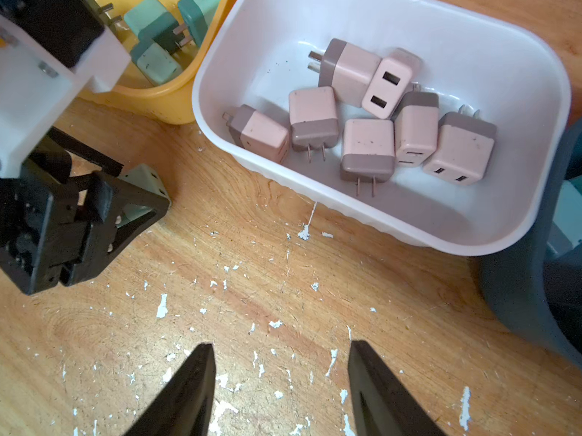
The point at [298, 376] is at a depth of 8.1in.
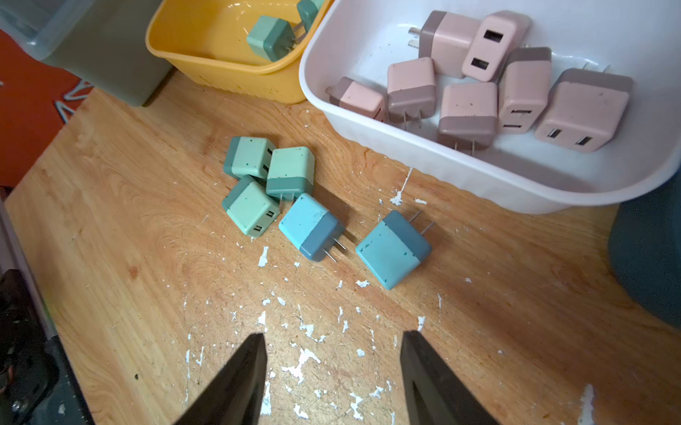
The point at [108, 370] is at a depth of 10.1in.
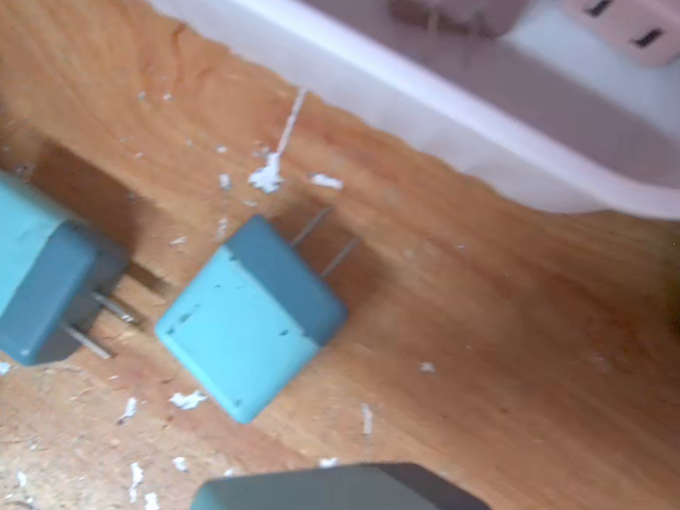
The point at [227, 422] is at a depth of 6.7in.
